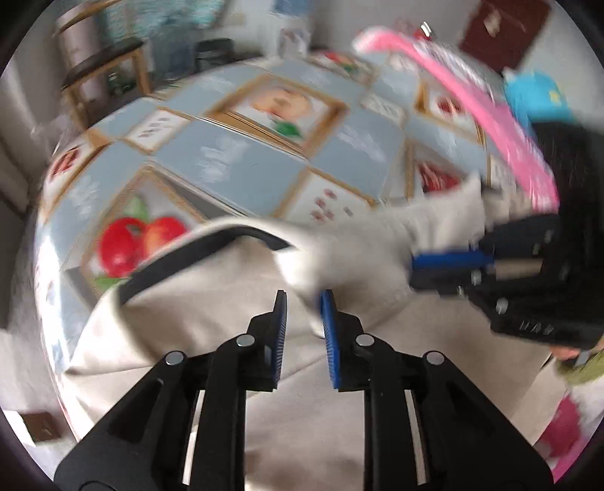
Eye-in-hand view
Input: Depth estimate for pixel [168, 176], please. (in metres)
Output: around 0.172 metres
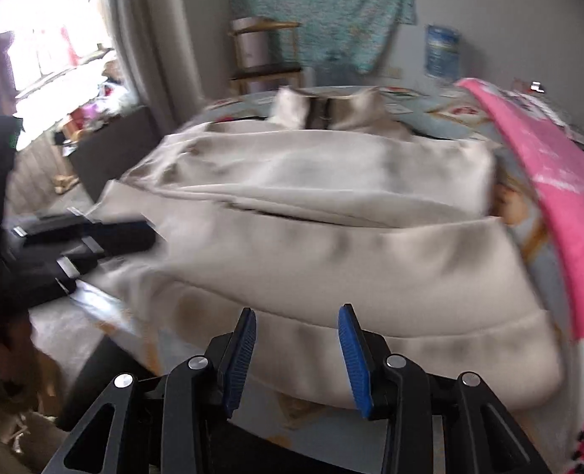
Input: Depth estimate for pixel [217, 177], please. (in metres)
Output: around 0.290 metres
